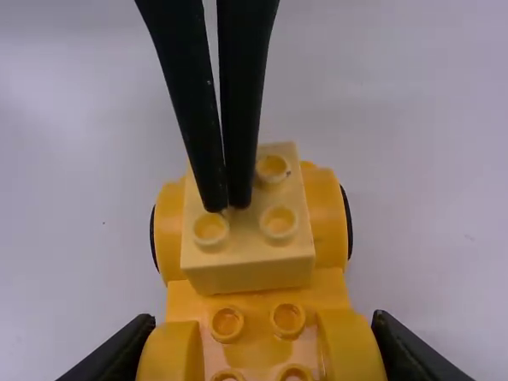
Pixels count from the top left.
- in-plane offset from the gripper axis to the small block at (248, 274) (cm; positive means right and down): -0.3, -2.4
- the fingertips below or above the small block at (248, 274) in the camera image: below
